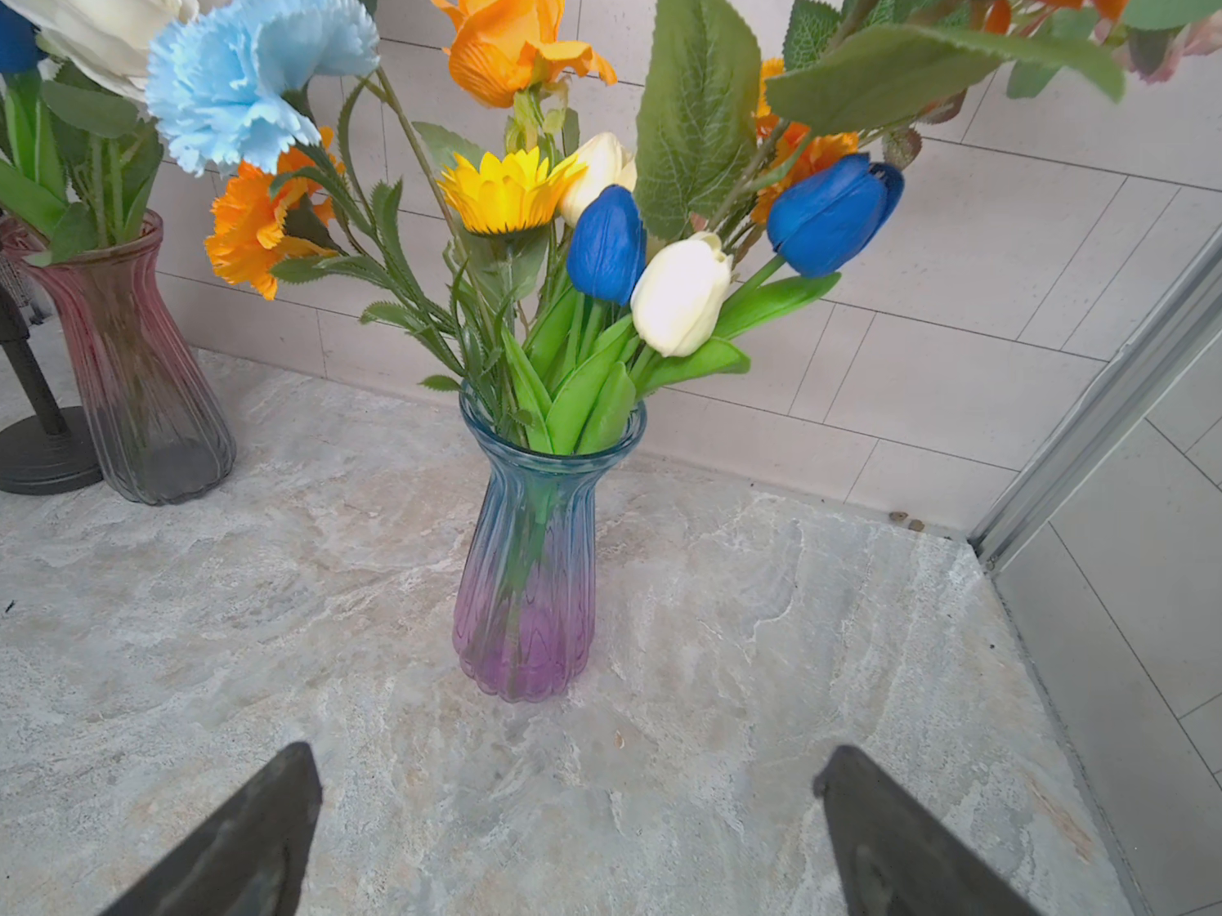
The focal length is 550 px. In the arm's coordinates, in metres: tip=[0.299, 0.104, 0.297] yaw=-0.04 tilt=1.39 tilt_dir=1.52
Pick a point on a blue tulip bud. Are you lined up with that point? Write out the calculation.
Blue tulip bud: at (833, 209)
Going straight down, the gripper lands: below the picture
Error right in the picture ≈ 0.084 m
Error up in the picture ≈ 0.153 m
Picture right, in the arm's axes = (cos(yaw), sin(yaw)) = (cos(-0.04), sin(-0.04)) = (0.999, -0.040)
Picture up, in the arm's axes = (-sin(yaw), cos(yaw)) = (0.040, 0.999)
Move = error right × picture right + error up × picture up = 0.084 × (0.999, -0.040) + 0.153 × (0.040, 0.999) = (0.090, 0.149) m
New position = tip + move = (0.299, 0.104) + (0.090, 0.149) = (0.389, 0.253) m
Distance to move = √(0.090² + 0.149²) = 0.174 m
Lined up (within 0.02 m)? 0.174 ≥ 0.02, so no
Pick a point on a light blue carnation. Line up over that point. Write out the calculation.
Light blue carnation: at (293, 32)
Going straight down, the gripper lands: below the picture
Error right in the picture ≈ -0.092 m
Error up in the picture ≈ 0.153 m
Picture right, in the arm's axes = (cos(yaw), sin(yaw)) = (cos(-0.04), sin(-0.04)) = (0.999, -0.040)
Picture up, in the arm's axes = (-sin(yaw), cos(yaw)) = (0.040, 0.999)
Move = error right × picture right + error up × picture up = -0.092 × (0.999, -0.040) + 0.153 × (0.040, 0.999) = (-0.086, 0.157) m
New position = tip + move = (0.299, 0.104) + (-0.086, 0.157) = (0.213, 0.261) m
Distance to move = √((-0.086)² + 0.157²) = 0.179 m
Lined up already (within 0.02 m)? 0.179 ≥ 0.02, so no
